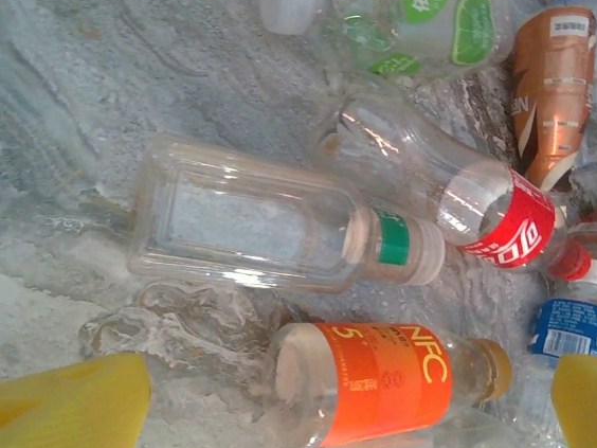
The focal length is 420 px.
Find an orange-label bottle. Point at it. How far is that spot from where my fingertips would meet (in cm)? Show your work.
Where the fingertips would meet: at (349, 378), depth: about 9.3 cm
Orange-label bottle: at (394, 366), depth: about 20.3 cm
Forward = object depth - fingertip depth = 20.3 - 9.3 = 11.0 cm
Right of the fingertips: about 2.3 cm
Down from the fingertips: about 3.6 cm
Total distance = sqrt(forward^2 + right^2 + down^2) = sqrt(11.0^2 + 2.3^2 + 3.6^2) = 11.8 cm
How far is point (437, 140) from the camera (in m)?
0.231
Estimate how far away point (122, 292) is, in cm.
19.6
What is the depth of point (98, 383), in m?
0.077
